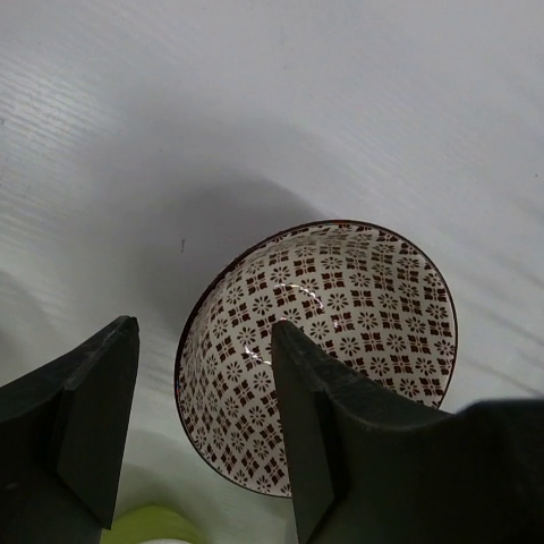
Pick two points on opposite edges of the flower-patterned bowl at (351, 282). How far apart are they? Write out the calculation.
True span ≈ 11.3 cm
Edges: (183, 424), (437, 271)
Span in pixels = √((437 − 183)² + (424 − 271)²) = 297 px
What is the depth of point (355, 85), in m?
0.204
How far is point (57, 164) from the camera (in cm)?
18.8
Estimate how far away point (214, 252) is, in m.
0.211
